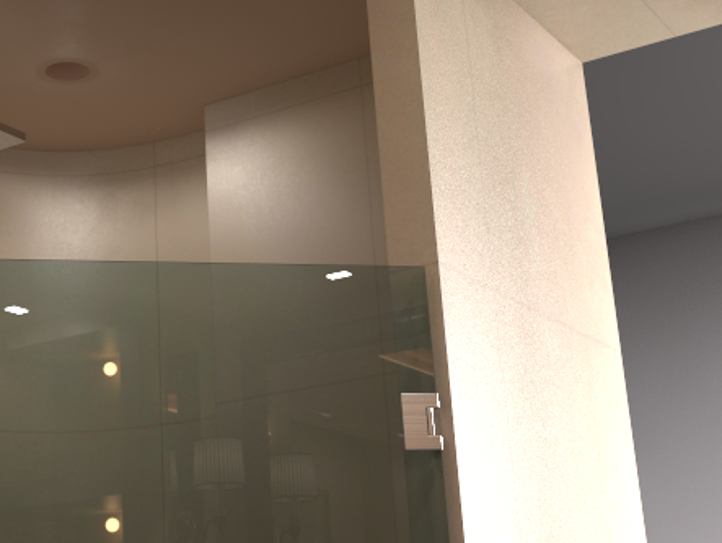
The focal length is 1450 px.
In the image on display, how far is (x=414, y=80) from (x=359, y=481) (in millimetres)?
3530

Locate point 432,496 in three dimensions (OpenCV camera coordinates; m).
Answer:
(0.25, 0.81, 5.30)

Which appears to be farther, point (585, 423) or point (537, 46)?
point (537, 46)

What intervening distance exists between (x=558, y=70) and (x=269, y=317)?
309 centimetres

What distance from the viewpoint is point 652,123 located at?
4.05 m

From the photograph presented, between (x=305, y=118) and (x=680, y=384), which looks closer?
(x=305, y=118)

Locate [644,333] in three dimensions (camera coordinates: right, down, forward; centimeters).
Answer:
(94, 20, 492)

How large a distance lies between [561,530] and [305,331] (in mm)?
3471

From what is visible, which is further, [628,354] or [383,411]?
[383,411]

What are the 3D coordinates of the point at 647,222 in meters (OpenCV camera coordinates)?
(0.95, -0.17, 4.92)

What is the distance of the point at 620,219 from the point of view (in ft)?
15.9

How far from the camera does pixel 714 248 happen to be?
4869 mm

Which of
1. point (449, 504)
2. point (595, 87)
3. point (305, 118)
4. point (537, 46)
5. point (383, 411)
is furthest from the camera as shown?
point (383, 411)

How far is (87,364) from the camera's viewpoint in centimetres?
567

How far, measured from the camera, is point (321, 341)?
19.1 ft

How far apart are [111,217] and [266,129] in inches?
20.1

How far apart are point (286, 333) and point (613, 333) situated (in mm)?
3066

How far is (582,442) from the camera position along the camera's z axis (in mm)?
2586

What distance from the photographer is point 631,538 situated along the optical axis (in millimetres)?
2707

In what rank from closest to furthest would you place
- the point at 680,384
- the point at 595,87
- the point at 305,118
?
the point at 305,118 < the point at 595,87 < the point at 680,384

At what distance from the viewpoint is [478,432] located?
2.20 metres

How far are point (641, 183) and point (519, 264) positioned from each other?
214cm

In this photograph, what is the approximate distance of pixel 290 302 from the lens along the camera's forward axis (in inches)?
231
